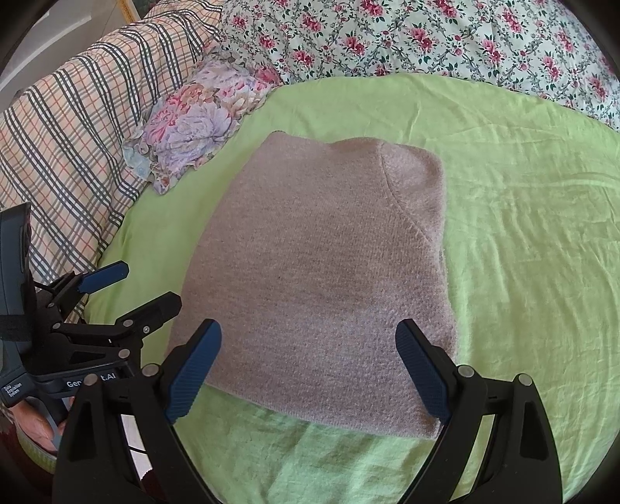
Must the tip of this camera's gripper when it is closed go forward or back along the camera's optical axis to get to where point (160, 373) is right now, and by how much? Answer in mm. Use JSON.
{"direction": "back", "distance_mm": 65}

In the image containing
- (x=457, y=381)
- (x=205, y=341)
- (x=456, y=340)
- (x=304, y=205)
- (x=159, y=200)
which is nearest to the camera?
(x=457, y=381)

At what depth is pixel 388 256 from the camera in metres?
0.159

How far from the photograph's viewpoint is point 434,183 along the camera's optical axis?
0.194 metres

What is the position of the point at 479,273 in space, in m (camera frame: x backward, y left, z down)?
(-0.178, -0.157, 0.014)

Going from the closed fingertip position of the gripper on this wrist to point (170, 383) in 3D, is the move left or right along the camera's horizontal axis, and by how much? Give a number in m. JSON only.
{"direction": "left", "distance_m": 0.046}

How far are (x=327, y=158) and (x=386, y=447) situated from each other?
270mm

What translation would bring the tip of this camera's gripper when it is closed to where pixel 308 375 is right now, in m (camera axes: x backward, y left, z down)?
(-0.015, 0.000, 0.040)

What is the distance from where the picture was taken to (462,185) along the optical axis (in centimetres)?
23.7

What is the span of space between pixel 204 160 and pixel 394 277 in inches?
19.99

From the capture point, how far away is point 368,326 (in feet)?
0.482

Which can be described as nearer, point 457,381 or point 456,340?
point 457,381

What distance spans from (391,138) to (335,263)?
0.258 metres

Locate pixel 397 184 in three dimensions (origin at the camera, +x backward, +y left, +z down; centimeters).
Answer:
(-19.6, -8.0, -6.5)

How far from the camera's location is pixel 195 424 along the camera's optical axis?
0.163 metres

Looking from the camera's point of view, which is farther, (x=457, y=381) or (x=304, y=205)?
(x=304, y=205)

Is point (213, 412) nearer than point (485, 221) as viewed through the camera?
Yes

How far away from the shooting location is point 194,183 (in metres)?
0.430

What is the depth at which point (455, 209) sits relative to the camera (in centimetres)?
22.2

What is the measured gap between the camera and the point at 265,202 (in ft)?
0.713

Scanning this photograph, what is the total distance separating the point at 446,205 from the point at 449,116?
0.202 metres

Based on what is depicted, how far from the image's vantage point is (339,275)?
0.165 metres

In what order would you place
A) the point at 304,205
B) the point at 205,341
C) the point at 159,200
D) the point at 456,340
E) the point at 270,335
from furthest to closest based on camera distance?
the point at 159,200 → the point at 304,205 → the point at 270,335 → the point at 456,340 → the point at 205,341

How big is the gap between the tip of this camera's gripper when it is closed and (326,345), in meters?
0.032

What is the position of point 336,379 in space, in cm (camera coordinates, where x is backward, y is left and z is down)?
(-13.9, -1.9, 7.8)

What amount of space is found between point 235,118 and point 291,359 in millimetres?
591

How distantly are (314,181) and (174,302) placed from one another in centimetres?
16.0
